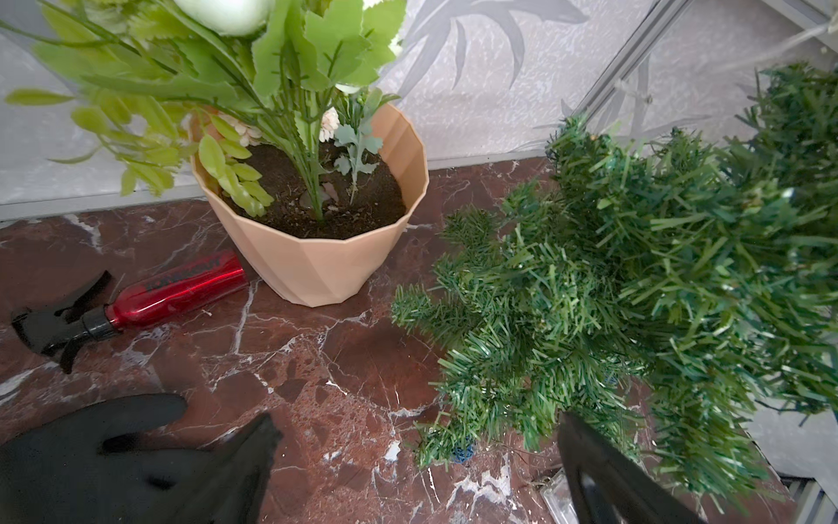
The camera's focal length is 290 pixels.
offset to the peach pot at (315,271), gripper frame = Left: 8.8 cm, down: 3.5 cm, forward: 16.1 cm.
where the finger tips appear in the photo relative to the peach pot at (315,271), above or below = Below.
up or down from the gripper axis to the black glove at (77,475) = Down.
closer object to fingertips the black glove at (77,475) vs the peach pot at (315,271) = The peach pot.
